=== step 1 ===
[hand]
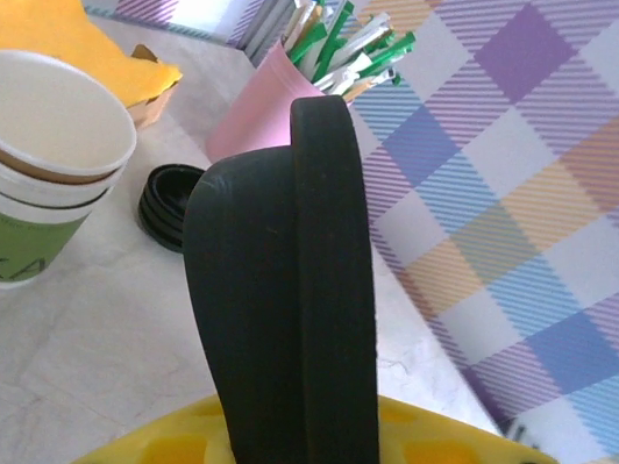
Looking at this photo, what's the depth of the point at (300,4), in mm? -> roughly 426 mm
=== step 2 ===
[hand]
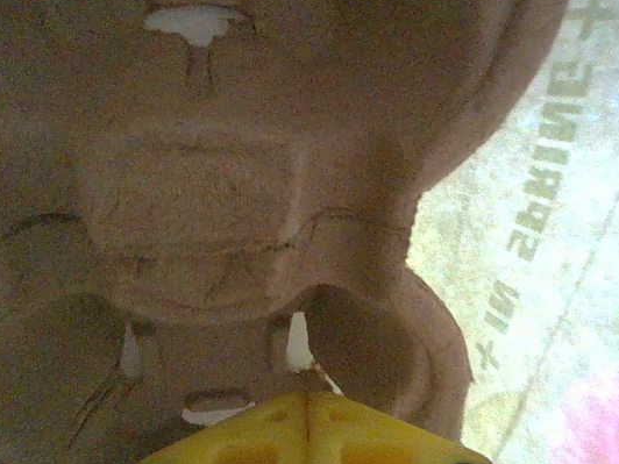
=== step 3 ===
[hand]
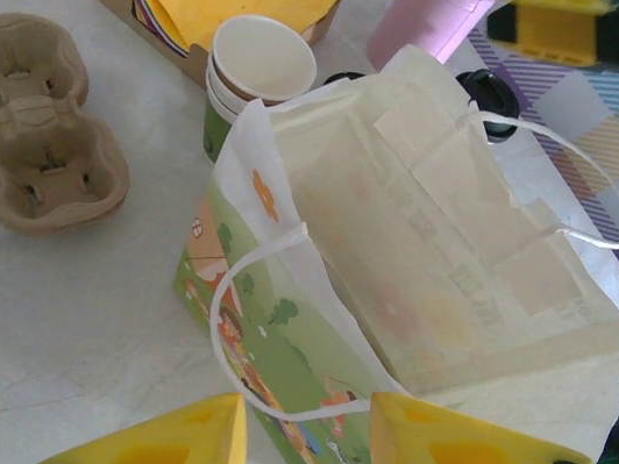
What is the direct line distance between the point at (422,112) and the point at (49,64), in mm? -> roughly 364 mm
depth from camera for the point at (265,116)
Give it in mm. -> roughly 196 mm
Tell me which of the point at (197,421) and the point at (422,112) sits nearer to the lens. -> the point at (197,421)
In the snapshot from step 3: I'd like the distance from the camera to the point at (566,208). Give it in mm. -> roughly 658 mm
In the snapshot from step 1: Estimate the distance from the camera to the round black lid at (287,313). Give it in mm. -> roughly 66 mm
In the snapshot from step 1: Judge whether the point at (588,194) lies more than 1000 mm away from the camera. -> no
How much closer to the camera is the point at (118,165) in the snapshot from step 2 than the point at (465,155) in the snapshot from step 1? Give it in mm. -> 575 mm
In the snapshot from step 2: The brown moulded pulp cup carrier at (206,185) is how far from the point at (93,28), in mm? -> roughly 52 mm
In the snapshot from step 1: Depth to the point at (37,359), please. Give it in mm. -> roughly 299 mm
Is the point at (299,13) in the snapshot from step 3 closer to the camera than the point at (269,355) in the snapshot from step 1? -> no
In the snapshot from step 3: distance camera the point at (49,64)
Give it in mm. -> roughly 431 mm
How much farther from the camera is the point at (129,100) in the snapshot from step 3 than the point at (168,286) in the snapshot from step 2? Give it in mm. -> 401 mm
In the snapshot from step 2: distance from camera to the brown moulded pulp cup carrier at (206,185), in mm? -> roughly 71 mm
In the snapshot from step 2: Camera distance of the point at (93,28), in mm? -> roughly 95 mm
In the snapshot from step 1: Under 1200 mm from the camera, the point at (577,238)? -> yes
